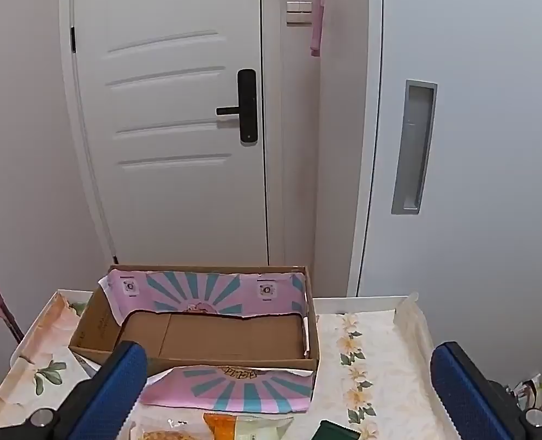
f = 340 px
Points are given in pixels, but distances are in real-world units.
Query: dist the spot at pixel 436,439 to the spot at pixel 162,99?
Result: around 1266 millimetres
Query: Report the depth value at the spot at pixel 467,144.
Result: around 413 millimetres
Query: Between the spot at pixel 436,323 and the spot at pixel 102,17, which is further from where the shot was taken?
Result: the spot at pixel 102,17
Query: Can you tell how far the spot at pixel 436,439 is from the camera?
Result: around 308 millimetres
